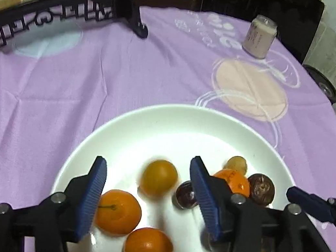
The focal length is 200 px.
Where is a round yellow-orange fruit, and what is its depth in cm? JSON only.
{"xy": [159, 177], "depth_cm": 16.3}
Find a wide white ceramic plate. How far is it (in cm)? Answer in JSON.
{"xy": [173, 114], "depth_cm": 22.5}
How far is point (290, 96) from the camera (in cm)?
32.6
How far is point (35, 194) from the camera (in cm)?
17.0
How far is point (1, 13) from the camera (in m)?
0.251
